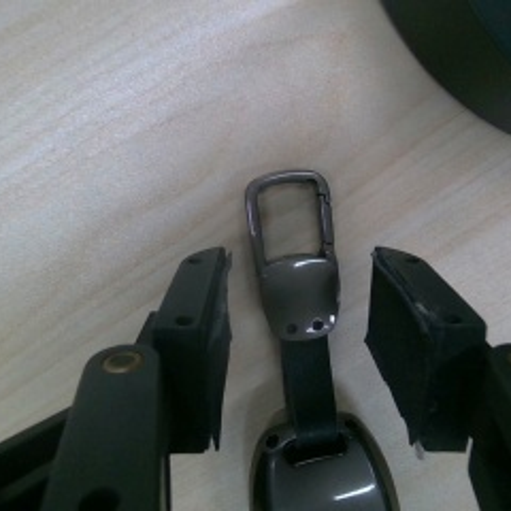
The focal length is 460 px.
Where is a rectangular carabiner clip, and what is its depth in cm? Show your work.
Position in the image: (292, 213)
Edges: (284, 170), (303, 340)
Size in the image = √((303 - 284)² + (340 - 170)²) = 171 px
Actual size ≈ 4.3 cm
Depth = focal length × actual size / size in the image = 460 × 4.3 / 171 = 11.6 cm
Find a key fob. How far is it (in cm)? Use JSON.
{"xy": [305, 352], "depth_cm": 11.8}
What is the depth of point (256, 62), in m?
0.111
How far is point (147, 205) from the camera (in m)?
0.116
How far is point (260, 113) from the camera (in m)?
0.114
